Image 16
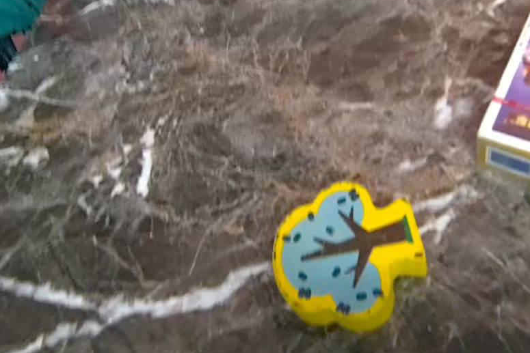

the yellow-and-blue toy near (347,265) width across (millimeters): 48
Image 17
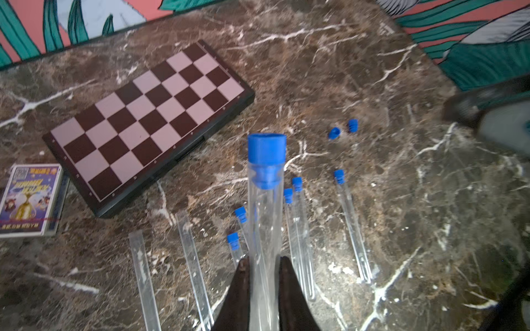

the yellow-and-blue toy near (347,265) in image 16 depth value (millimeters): 163
